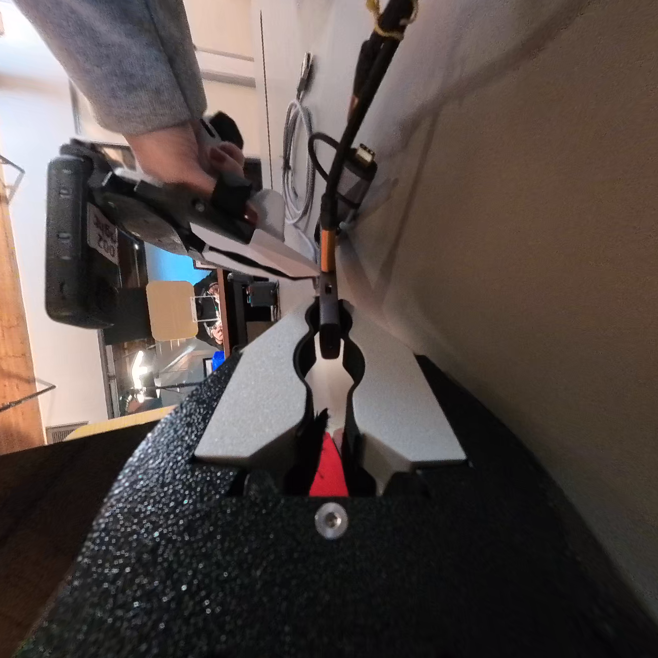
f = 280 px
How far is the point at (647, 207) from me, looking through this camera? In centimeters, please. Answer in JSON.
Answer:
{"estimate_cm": 5}
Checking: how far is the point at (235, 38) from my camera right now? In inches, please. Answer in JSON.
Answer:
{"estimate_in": 140}
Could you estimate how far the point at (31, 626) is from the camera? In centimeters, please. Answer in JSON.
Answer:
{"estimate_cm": 35}
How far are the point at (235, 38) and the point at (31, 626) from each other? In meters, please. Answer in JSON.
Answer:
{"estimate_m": 5.27}
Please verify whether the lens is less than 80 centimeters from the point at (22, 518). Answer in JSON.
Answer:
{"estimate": true}
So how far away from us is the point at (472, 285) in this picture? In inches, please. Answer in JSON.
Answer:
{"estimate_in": 3}
